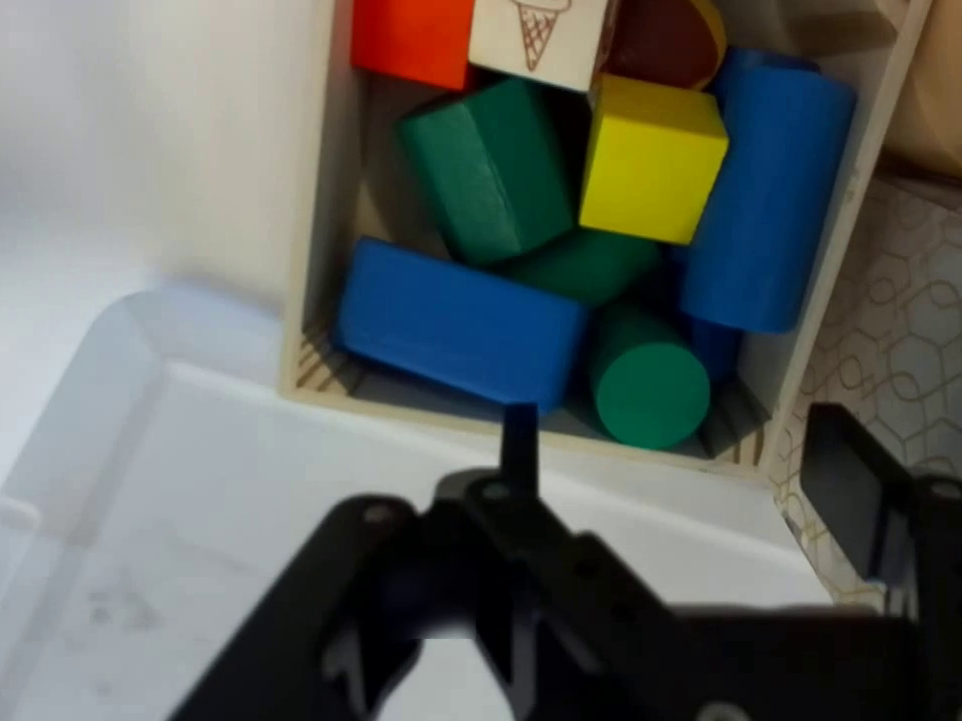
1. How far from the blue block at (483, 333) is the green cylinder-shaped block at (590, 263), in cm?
3.6 cm.
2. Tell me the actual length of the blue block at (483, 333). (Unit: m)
0.059 m.
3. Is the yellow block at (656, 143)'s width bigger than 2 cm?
Yes.
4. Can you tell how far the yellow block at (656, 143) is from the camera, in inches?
6.7 in.
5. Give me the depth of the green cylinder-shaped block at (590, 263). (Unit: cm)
19.5 cm.
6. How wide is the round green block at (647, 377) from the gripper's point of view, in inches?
1.1 in.
